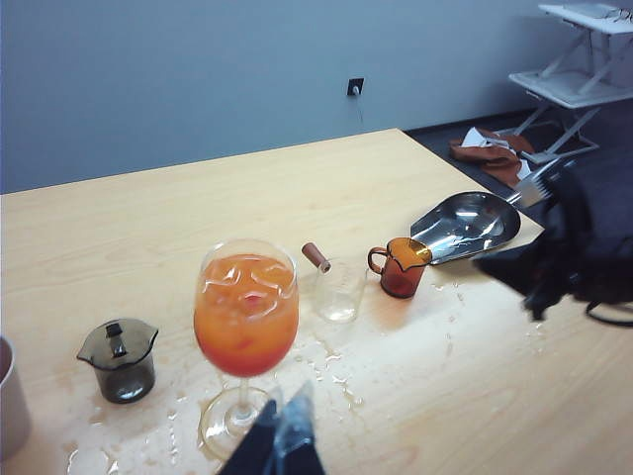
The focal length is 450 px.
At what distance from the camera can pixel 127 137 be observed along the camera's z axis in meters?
1.805

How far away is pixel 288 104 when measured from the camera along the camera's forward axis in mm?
2142

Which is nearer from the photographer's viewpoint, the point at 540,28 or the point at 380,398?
the point at 380,398

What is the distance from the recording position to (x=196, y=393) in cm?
44.5

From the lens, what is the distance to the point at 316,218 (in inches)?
27.61

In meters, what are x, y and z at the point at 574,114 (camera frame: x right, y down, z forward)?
(1.746, -0.872, 3.163)

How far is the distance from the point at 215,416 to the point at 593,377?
1.417 ft

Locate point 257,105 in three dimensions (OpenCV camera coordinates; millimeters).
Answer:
(-306, -607, 2047)

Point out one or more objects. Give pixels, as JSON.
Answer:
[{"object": "tall glass", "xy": [246, 317]}]

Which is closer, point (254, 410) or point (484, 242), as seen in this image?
point (254, 410)

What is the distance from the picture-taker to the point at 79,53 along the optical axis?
60.18 inches

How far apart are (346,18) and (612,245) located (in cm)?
194.7

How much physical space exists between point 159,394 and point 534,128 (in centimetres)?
345.1

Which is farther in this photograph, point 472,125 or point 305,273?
point 472,125

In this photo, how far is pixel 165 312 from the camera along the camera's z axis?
51.8 centimetres

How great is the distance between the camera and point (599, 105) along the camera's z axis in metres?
2.925

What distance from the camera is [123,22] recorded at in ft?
5.043

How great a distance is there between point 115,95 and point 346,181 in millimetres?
1277
